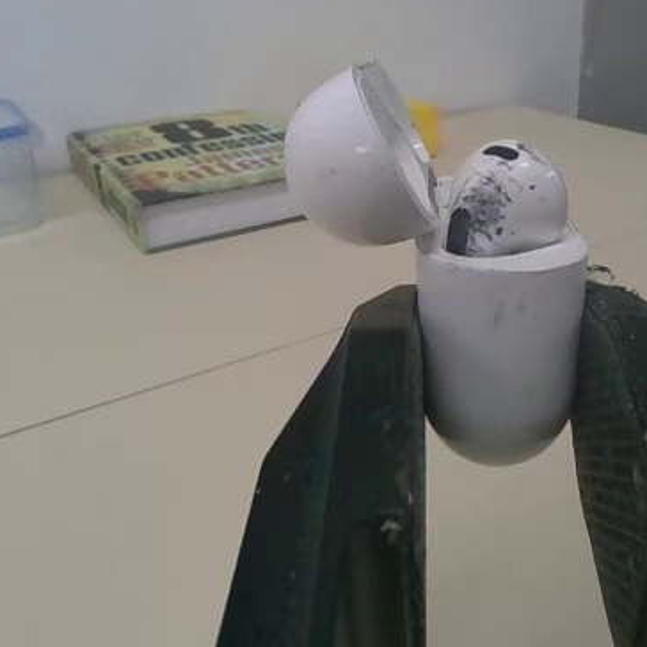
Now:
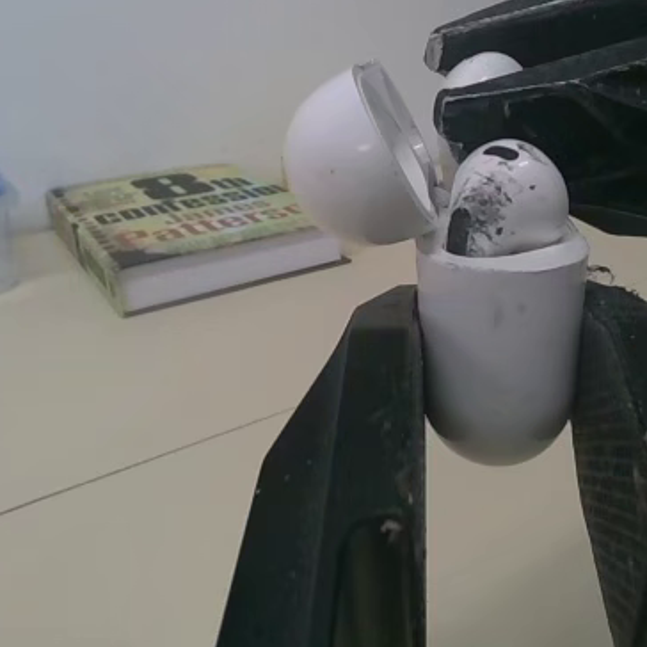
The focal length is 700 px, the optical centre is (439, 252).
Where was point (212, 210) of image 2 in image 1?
[230, 153]
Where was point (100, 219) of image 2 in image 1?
[121, 160]
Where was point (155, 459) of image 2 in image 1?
[180, 382]
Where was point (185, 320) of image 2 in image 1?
[206, 258]
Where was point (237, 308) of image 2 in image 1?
[256, 247]
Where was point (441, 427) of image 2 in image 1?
on the gripper
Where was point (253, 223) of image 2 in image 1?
[270, 165]
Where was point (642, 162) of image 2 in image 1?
moved
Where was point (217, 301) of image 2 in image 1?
[237, 240]
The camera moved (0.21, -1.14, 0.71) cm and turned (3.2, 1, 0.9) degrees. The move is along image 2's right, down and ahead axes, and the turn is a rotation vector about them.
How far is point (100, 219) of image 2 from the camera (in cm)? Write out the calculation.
Same point in image 1: (121, 160)
Lens distortion: small
Corrected for the turn = (121, 160) rotated by (-3.2, -1, -0.9) degrees = (107, 204)
Parallax in y = 204 − 219 = -15 px
Pixels from centre = 204 − 252 = -48 px
Depth = (focal length × move down − pixels from centre × move ahead) / parallax = (700 × (-1.14) − (-48) × 0.71) / (-15) = (-798 − (-34.08)) / (-15) = -763.92 / (-15) = 50.9 cm
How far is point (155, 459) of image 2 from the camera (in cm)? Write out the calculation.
Same point in image 1: (180, 382)
Lens distortion: small
Corrected for the turn = (180, 382) rotated by (-3.2, -1, -0.9) degrees = (165, 428)
Parallax in y = 428 − 459 = -31 px
Pixels from centre = 428 − 252 = 176 px
Depth = (focal length × move down − pixels from centre × move ahead) / parallax = (700 × (-1.14) − 176 × 0.71) / (-31) = (-798 − 124.96) / (-31) = -922.96 / (-31) = 29.8 cm
